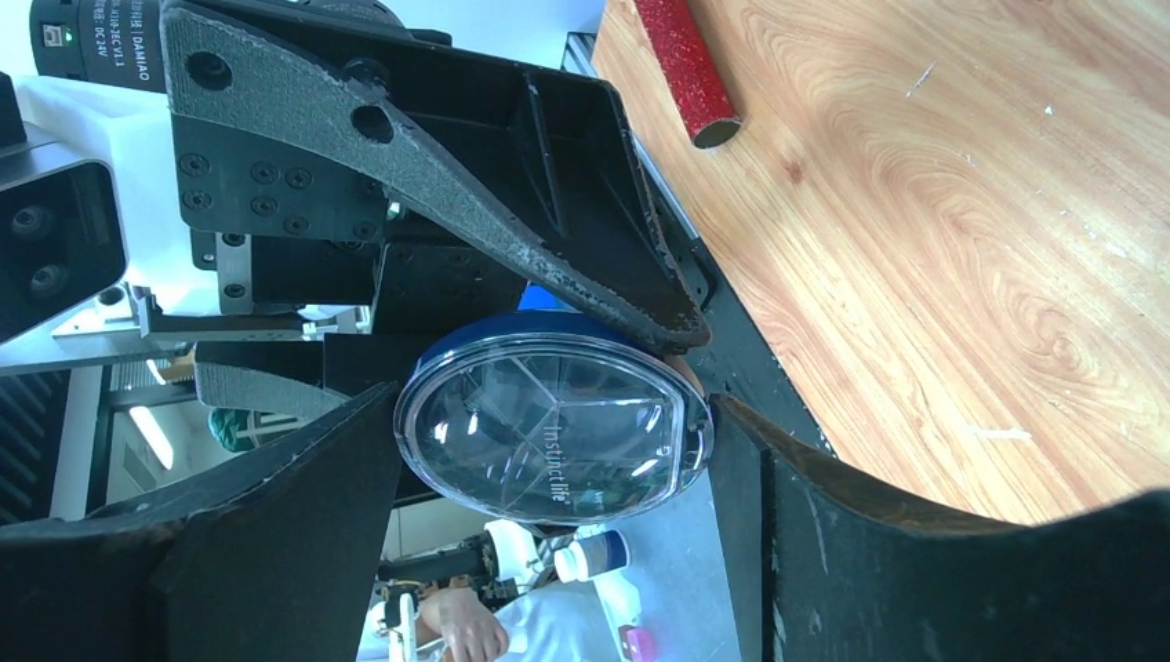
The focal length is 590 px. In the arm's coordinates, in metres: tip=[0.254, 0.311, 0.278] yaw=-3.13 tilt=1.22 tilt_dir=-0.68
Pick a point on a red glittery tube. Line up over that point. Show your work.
Red glittery tube: pixel (708, 113)
Spot straight below the gripper: (1119, 304)
Error right in the image: about -0.265 m
Error up in the image: about 0.104 m
Image right, in the arm's axes = (cos(yaw), sin(yaw)) = (cos(-3.13), sin(-3.13)) = (-1.000, -0.012)
Image up, in the arm's axes = (-sin(yaw), cos(yaw)) = (0.012, -1.000)
Move = error right * image right + error up * image up = -0.265 * (-1.000, -0.012) + 0.104 * (0.012, -1.000) = (0.266, -0.101) m
Goal = tip + move = (0.254, 0.311) + (0.266, -0.101) = (0.520, 0.210) m
Distance to move = sqrt(0.266^2 + (-0.101)^2) = 0.285 m
Lined up already (within 0.02 m)? 0.285 >= 0.02, so no
